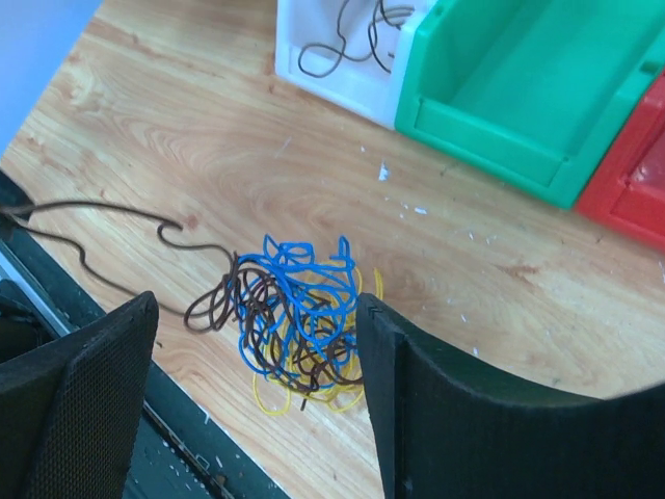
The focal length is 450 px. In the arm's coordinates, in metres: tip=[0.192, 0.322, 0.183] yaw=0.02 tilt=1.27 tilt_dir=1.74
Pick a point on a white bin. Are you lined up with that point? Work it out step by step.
White bin: pixel (327, 79)
Spot straight below the gripper: (379, 362)
Error right in the picture ~ -0.012 m
Error up in the picture ~ 0.204 m
Picture right, in the arm's axes = (cos(yaw), sin(yaw)) = (cos(0.02), sin(0.02)) = (1.000, 0.020)
Picture up, in the arm's axes = (-sin(yaw), cos(yaw)) = (-0.020, 1.000)
Move = error right * picture right + error up * picture up = -0.012 * (1.000, 0.020) + 0.204 * (-0.020, 1.000) = (-0.016, 0.204) m
Goal = tip + move = (0.192, 0.322) + (-0.016, 0.204) = (0.176, 0.526) m
Distance to move = sqrt((-0.016)**2 + 0.204**2) = 0.205 m
Lined up (within 0.02 m)? 0.205 >= 0.02, so no
